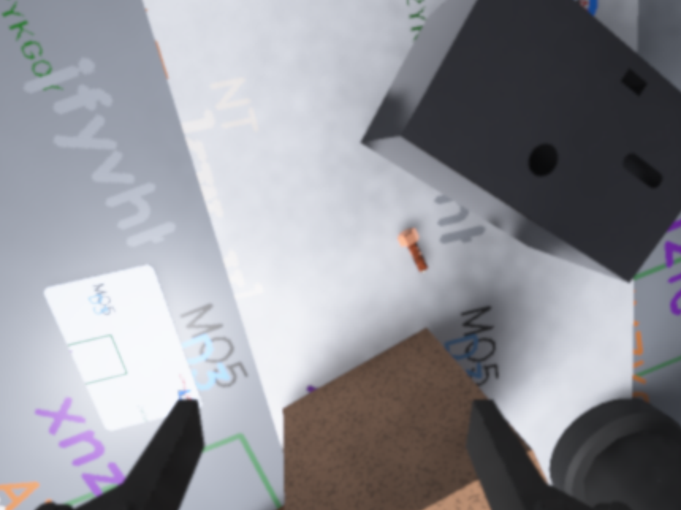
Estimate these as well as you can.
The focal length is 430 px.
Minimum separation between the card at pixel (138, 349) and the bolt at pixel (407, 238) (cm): 12.5
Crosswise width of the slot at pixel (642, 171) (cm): 0.6
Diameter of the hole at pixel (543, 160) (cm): 1.1
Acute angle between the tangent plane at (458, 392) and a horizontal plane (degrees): 90
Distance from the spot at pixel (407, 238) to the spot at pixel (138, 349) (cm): 15.4
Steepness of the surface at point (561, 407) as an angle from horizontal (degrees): 0
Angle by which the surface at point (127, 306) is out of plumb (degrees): 90
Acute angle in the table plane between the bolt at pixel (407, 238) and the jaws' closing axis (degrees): 61
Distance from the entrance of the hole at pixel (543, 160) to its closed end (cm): 1.7
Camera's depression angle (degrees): 75
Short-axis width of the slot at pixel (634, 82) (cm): 0.5
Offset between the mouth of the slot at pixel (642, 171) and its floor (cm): 0.6
